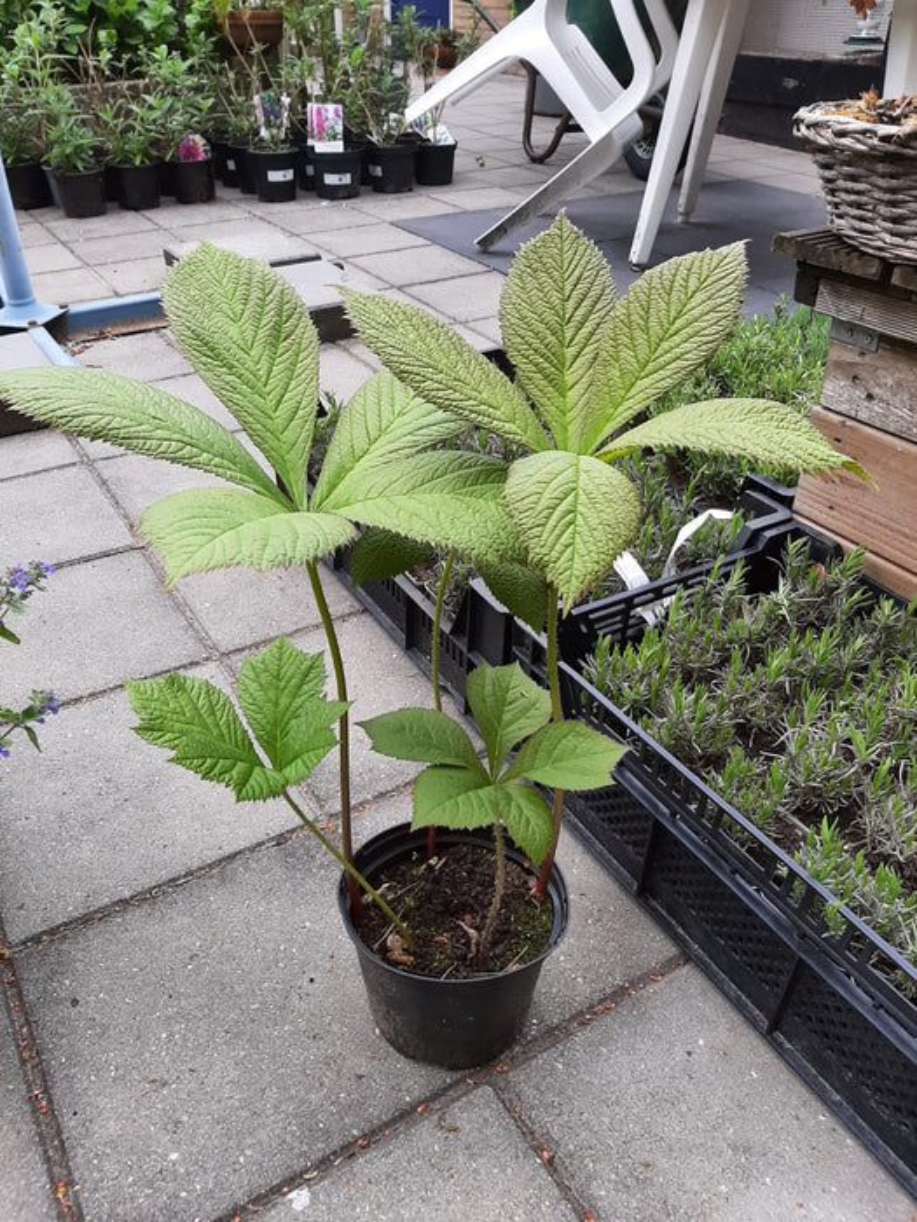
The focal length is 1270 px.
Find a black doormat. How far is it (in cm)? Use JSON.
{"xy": [675, 238], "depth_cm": 294.5}
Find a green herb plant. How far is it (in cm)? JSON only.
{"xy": [586, 407], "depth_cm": 73.3}
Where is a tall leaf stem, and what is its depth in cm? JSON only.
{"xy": [341, 735], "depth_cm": 87.8}
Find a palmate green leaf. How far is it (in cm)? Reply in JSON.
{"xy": [250, 351], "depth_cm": 73.0}
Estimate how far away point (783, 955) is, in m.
1.010
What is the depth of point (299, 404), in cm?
73.2
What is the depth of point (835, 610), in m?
1.299
